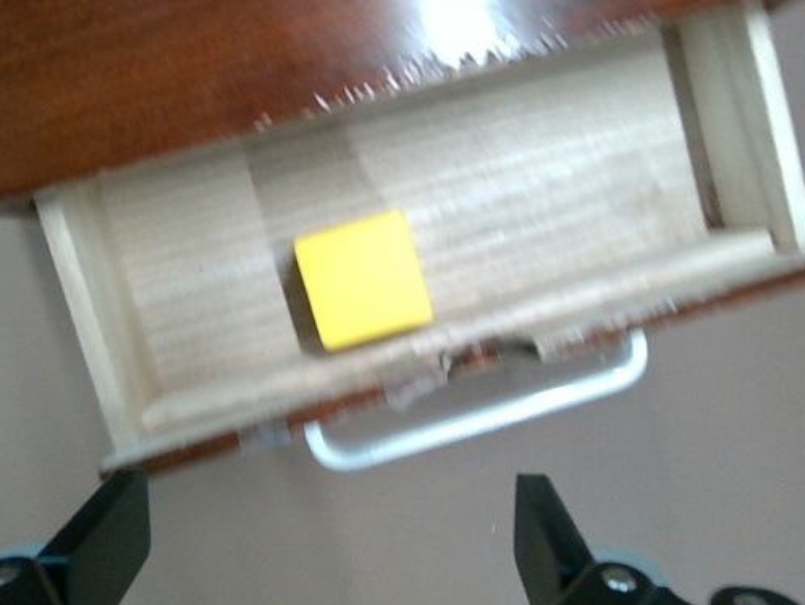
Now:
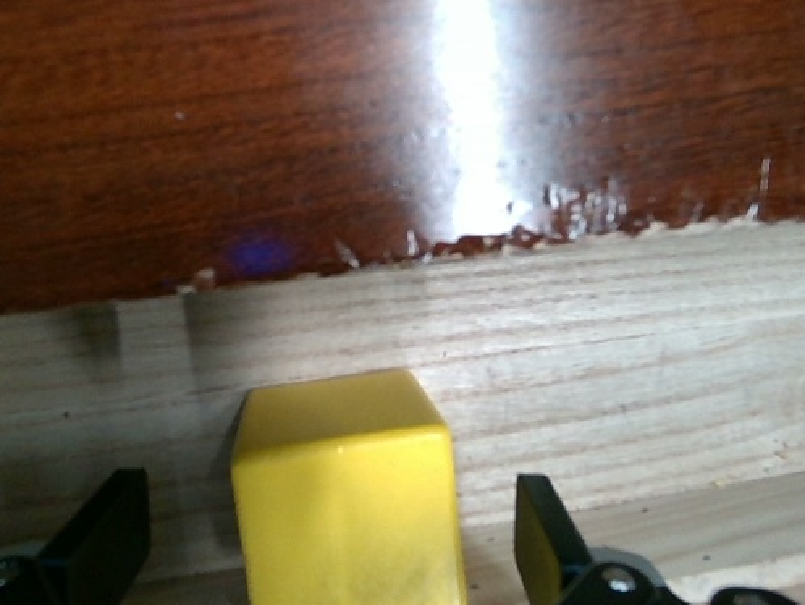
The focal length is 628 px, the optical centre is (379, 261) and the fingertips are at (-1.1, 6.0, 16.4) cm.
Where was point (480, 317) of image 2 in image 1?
[430, 177]
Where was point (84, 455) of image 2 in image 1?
[215, 289]
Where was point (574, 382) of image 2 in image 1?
[496, 210]
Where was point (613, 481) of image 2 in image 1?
[534, 270]
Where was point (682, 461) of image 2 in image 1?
[578, 251]
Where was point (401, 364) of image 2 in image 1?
[386, 209]
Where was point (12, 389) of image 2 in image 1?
[170, 256]
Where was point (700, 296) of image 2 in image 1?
[565, 143]
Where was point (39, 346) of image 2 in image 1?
[180, 230]
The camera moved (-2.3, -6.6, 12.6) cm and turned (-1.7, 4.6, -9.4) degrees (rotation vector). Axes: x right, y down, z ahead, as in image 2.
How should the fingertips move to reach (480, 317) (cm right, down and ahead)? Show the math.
Same point in image 1: (430, 177)
Lens distortion: small
Corrected for the turn = (430, 177) rotated by (1.7, -4.6, 9.4) degrees = (394, 164)
Parallax in y = 164 - 317 = -153 px
Pixels from centre = 164 - 261 = -97 px
Depth = (focal length × move down - pixels from centre × move ahead) / parallax = (628 × (-6.6) - (-97) × 12.6) / (-153) = (-4144.8 - (-1222.2)) / (-153) = -2922.6 / (-153) = 19.1 cm
Right of the camera = (x - centre x) × depth / focal length = (480 - 379) × 19.1 / 628 = 3.1 cm
Down from the camera = (y - centre y) × depth / focal length = (317 - 261) × 19.1 / 628 = 1.7 cm
From the fingertips = (right, down, depth) - fingertips = (3.1, 1.7, 19.1) - (-1.1, 6.0, 16.4) = (4.2, -4.3, 2.7) cm
Between the fingers? no
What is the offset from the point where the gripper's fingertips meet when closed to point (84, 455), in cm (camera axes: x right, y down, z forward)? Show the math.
Same point in image 1: (215, 289)
Lens distortion: small
Corrected for the turn = (215, 289) rotated by (1.7, -4.6, 9.4) degrees = (159, 239)
Parallax in y = 239 - 455 = -216 px
Pixels from centre = 239 - 261 = -22 px
Depth = (focal length × move down - pixels from centre × move ahead) / parallax = (628 × (-6.6) - (-22) × 12.6) / (-216) = (-4144.8 - (-277.2)) / (-216) = -3867.6 / (-216) = 17.9 cm
Right of the camera = (x - centre x) × depth / focal length = (84 - 379) × 17.9 / 628 = -8.4 cm
Down from the camera = (y - centre y) × depth / focal length = (455 - 261) × 17.9 / 628 = 5.5 cm
From the fingertips = (right, down, depth) - fingertips = (-8.4, 5.5, 17.9) - (-1.1, 6.0, 16.4) = (-7.3, -0.5, 1.5) cm
Between the fingers? no
